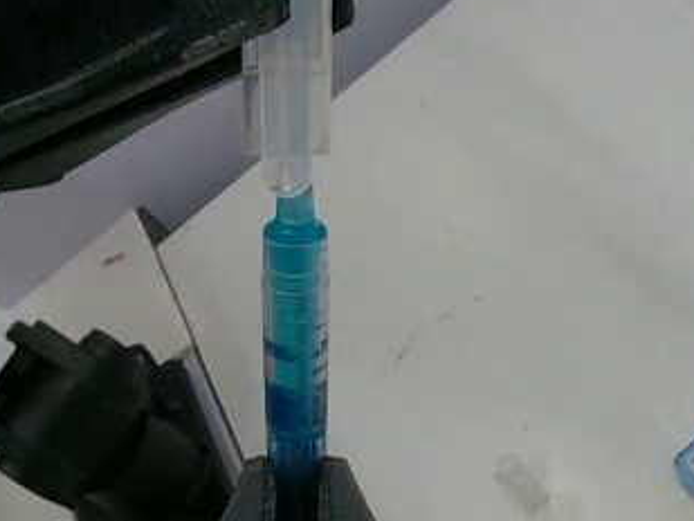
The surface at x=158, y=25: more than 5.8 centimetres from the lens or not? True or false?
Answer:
true
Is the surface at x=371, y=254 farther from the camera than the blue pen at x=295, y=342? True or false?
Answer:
true
